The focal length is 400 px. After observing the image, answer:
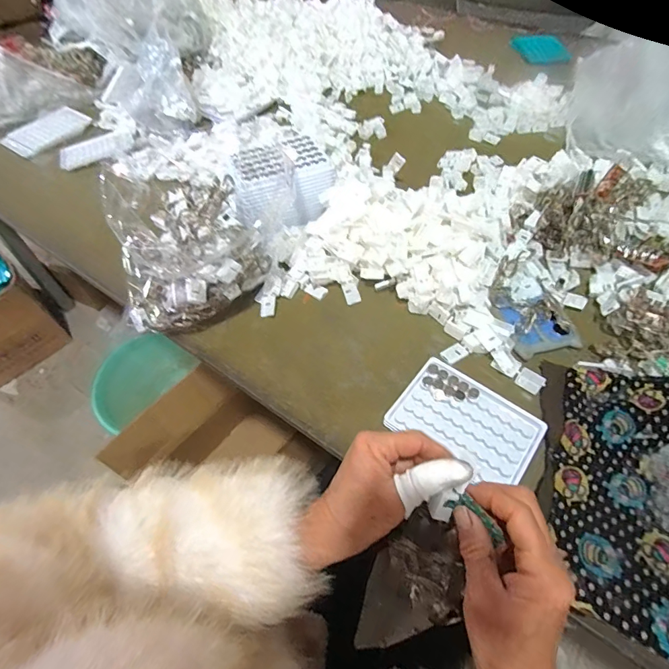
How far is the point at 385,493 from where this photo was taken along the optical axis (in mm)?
288

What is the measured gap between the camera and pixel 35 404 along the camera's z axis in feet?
4.167

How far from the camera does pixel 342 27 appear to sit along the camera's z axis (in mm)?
925

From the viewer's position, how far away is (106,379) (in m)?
1.177

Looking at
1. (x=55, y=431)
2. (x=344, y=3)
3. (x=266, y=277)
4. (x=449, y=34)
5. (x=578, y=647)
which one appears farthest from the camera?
(x=55, y=431)

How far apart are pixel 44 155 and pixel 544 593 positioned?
97.8cm

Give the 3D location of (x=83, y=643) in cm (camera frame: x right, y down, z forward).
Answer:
(-11.0, 13.5, 17.5)

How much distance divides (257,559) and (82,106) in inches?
39.21

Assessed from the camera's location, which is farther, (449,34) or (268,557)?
(449,34)

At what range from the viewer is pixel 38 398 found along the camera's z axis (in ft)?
4.176

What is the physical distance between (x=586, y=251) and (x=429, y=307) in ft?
0.778

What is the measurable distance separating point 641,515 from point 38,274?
162.6 cm

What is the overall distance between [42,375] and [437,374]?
1.362 meters

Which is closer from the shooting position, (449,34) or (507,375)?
(507,375)

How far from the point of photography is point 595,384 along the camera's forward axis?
421 mm

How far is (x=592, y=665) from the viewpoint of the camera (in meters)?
0.825

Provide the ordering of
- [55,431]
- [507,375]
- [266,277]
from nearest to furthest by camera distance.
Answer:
[507,375], [266,277], [55,431]

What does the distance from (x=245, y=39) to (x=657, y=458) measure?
110.7 cm

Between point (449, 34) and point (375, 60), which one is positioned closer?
point (375, 60)

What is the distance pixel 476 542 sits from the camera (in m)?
0.275

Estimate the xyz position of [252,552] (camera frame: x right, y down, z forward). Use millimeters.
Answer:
(-55, 147, 271)

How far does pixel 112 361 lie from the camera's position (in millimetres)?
1177

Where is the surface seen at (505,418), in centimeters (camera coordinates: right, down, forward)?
(17.0, 8.3, 39.9)
